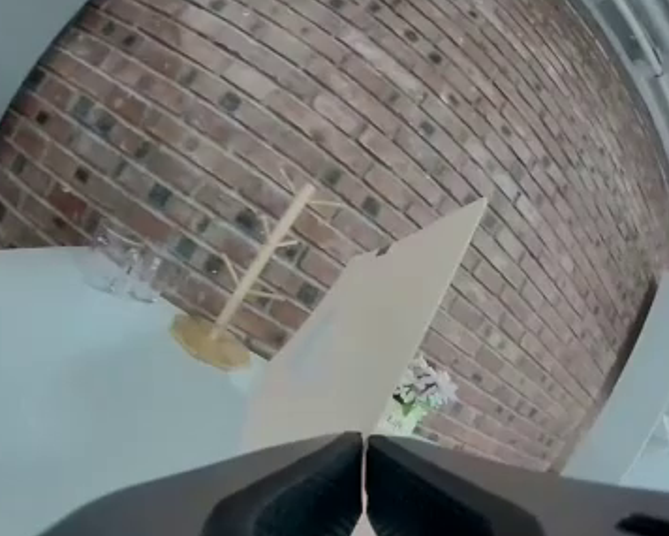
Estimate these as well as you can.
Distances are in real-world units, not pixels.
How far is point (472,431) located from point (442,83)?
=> 100.5 cm
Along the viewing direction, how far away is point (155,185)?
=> 52.1 cm
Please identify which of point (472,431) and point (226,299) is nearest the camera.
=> point (226,299)
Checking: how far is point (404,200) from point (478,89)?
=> 38.9 cm
